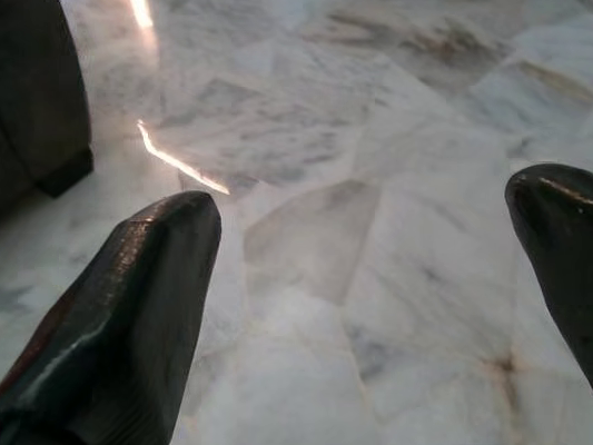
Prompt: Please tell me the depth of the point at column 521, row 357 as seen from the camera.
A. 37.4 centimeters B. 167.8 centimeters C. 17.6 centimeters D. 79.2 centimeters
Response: D

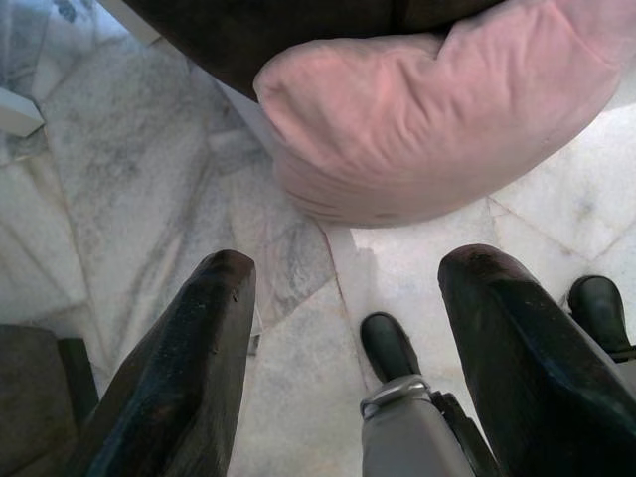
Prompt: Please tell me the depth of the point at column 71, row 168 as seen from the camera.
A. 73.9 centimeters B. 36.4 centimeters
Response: A

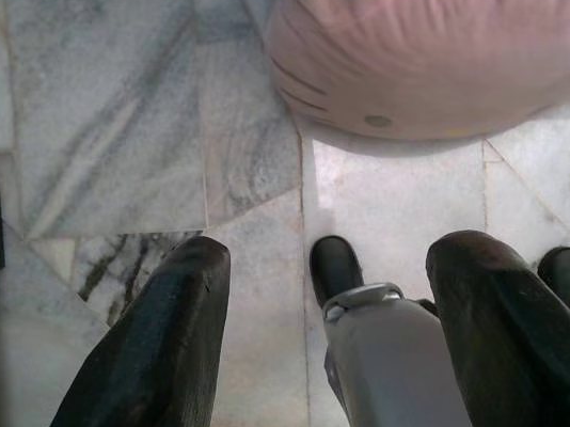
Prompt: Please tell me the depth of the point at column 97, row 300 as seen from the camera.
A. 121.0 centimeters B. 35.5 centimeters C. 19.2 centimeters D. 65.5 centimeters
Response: D

